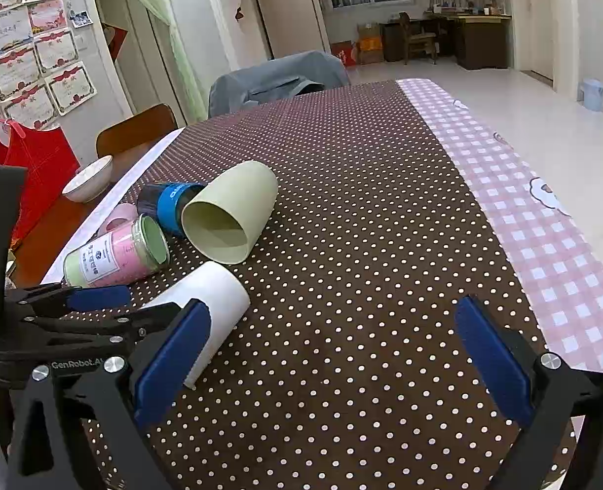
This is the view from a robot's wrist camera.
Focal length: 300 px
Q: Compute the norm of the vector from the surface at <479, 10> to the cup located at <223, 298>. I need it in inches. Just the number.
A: 174.9
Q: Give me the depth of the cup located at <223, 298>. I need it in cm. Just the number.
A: 22.2
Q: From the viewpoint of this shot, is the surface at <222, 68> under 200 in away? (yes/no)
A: Yes
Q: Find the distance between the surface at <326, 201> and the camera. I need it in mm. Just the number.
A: 347
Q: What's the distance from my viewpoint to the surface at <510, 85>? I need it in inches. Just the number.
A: 89.3
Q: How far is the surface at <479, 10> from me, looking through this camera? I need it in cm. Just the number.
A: 253.2
